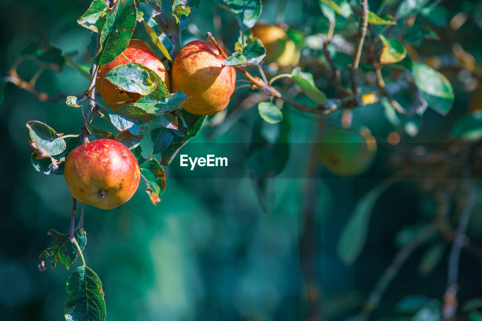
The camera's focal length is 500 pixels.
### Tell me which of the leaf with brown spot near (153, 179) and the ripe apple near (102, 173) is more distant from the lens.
The leaf with brown spot

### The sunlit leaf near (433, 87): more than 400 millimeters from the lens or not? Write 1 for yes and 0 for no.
1

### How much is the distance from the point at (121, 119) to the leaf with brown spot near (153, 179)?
Around 71 millimeters

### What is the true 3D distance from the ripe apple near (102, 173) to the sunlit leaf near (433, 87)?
Around 400 millimeters

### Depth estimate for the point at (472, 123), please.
Around 700 millimeters

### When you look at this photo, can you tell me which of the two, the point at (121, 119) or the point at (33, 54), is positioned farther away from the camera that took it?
The point at (33, 54)

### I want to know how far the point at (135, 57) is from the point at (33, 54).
Around 215 millimeters

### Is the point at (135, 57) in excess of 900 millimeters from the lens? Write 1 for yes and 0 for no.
0

